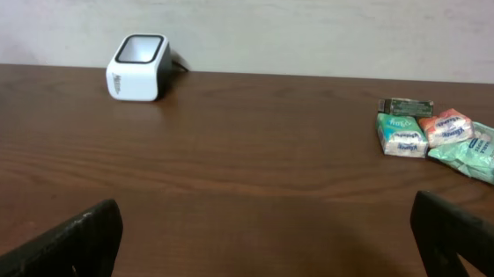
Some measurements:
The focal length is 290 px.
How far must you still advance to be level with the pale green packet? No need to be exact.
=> ~23cm
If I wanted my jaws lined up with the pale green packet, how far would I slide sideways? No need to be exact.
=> Right by 26cm
